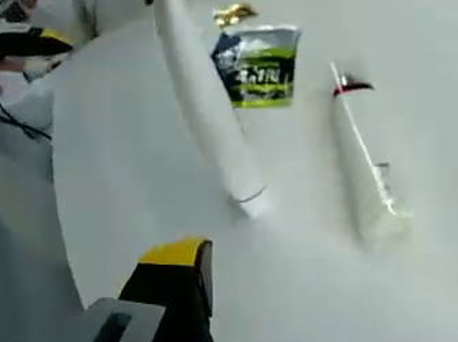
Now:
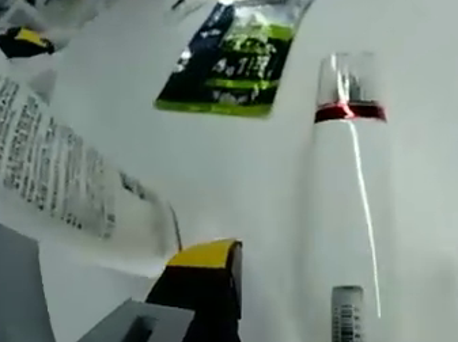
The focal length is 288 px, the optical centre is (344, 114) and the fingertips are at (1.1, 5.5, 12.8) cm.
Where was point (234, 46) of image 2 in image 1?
[249, 63]
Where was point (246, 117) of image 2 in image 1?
[273, 107]
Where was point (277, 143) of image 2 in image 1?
[302, 120]
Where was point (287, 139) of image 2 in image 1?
[308, 117]
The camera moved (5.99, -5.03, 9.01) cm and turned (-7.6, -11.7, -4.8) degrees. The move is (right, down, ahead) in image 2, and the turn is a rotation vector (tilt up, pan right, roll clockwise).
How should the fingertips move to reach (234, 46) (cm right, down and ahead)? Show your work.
Same point in image 1: (249, 63)
Lens distortion: significant, but it mostly cancels in the depth
With the camera's turn undone = (249, 63) rotated by (7.6, 11.7, 4.8) degrees = (315, 20)
Parallax in x = 315 - 234 = 81 px
Pixels from centre = 315 - 344 = -29 px
Depth = (focal length * move right - pixels from centre * move ahead) / parallax = (288 * 5.99 - (-29) * 9.01) / 81 = (1725.12 - (-261.29)) / 81 = 1986.41 / 81 = 24.5 cm
Right of the camera: about -10.2 cm
Down from the camera: about -6.3 cm
From the fingertips = (right, down, depth) - fingertips = (-10.2, -6.3, 24.5) - (1.1, 5.5, 12.8) = (-11.3, -11.8, 11.7) cm
Between the fingers? no
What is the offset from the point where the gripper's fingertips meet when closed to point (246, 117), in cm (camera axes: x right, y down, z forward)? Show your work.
Same point in image 1: (273, 107)
Lens distortion: small
With the camera's turn undone = (273, 107) rotated by (7.6, 11.7, 4.8) degrees = (335, 66)
Parallax in x = 335 - 246 = 89 px
Pixels from centre = 335 - 344 = -9 px
Depth = (focal length * move right - pixels from centre * move ahead) / parallax = (288 * 5.99 - (-9) * 9.01) / 89 = (1725.12 - (-81.09)) / 89 = 1806.21 / 89 = 20.3 cm
Right of the camera: about -7.2 cm
Down from the camera: about 0.2 cm
From the fingertips = (right, down, depth) - fingertips = (-7.2, 0.2, 20.3) - (1.1, 5.5, 12.8) = (-8.3, -5.3, 7.5) cm
Between the fingers? no
